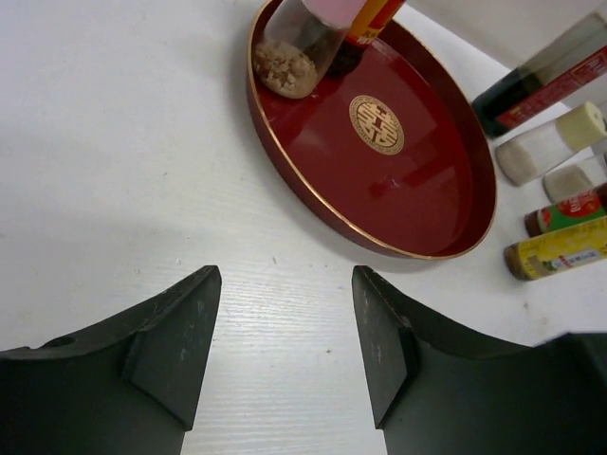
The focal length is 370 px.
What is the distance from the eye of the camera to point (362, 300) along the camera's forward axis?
0.420 ft

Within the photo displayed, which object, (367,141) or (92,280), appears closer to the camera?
(92,280)

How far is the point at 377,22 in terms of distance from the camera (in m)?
0.311

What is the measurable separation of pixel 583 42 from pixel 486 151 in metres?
0.140

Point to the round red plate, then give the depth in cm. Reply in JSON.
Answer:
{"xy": [417, 190], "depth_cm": 36.7}

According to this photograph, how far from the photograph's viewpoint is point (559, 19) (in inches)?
23.08

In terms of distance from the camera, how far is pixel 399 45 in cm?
44.2

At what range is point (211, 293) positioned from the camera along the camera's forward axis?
139 mm

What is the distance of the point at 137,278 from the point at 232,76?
0.608ft

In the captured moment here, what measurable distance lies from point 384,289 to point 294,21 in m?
0.235

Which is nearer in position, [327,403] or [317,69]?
[327,403]

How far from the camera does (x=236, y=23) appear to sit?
331mm

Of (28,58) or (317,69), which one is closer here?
(28,58)

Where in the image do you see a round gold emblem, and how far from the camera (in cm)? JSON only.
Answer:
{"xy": [376, 122], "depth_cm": 37.4}

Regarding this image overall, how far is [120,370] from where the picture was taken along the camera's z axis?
0.070 m

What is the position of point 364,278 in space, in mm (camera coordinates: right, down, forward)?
(23, 16, 127)

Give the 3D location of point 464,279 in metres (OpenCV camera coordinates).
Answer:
(0.164, 0.045, 0.360)

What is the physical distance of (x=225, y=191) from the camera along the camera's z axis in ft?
0.856

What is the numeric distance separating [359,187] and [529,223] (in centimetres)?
26.7
